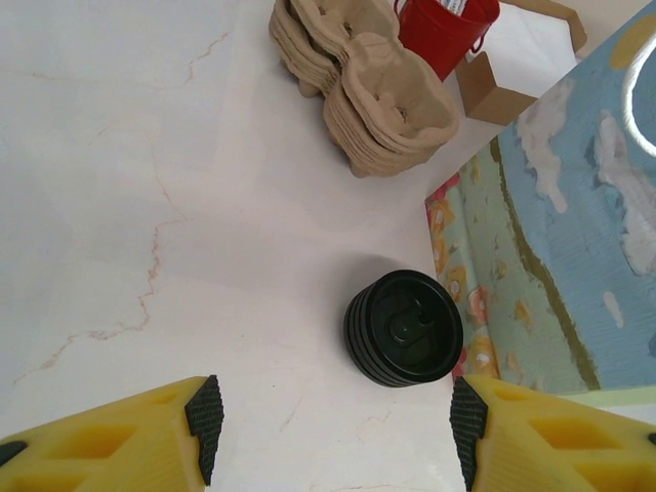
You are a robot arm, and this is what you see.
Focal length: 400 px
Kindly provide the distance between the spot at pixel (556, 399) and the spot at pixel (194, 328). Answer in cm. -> Around 28.4 centimeters, point to point.
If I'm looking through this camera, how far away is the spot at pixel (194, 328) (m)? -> Somewhere near 0.315 meters.
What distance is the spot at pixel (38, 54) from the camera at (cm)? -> About 35.8 centimeters.
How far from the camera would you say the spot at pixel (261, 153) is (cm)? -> Its depth is about 39.6 centimeters.
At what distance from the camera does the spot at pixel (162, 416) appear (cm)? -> 7.1 centimeters or so.
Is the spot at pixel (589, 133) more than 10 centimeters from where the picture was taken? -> yes
